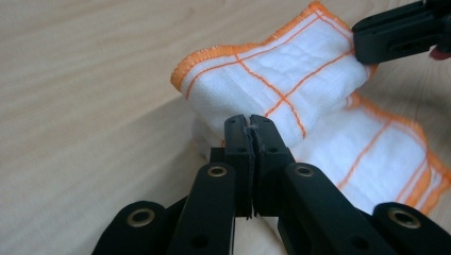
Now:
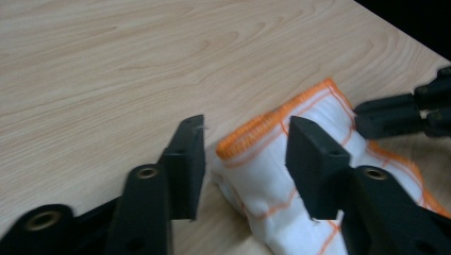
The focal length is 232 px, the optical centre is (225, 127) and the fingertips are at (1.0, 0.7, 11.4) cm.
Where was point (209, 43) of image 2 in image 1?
[193, 10]
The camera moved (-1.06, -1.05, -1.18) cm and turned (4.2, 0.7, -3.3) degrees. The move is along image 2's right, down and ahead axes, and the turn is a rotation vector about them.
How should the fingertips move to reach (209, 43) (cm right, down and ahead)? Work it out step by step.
In image 1: (193, 10)
Lens distortion: small
With the camera's turn undone = (193, 10) rotated by (-4.2, -0.7, 3.3) degrees = (197, 29)
Shift in y = 29 − 43 = -14 px
Pixels from centre = 29 − 127 = -98 px
Depth = (focal length × move down − pixels from centre × move ahead) ÷ shift = (232 × (-1.05) − (-98) × (-1.18)) ÷ (-14) = (-243.6 − 115.64) ÷ (-14) = -359.24 ÷ (-14) = 25.7 cm
Right of the camera ≈ -1.9 cm
Down from the camera ≈ -9.5 cm
From the fingertips = (right, down, depth) − fingertips = (-1.9, -9.5, 25.7) − (1.0, 0.7, 11.4) = (-2.9, -10.2, 14.3) cm
If I closed now, would that point be between the fingertips? no
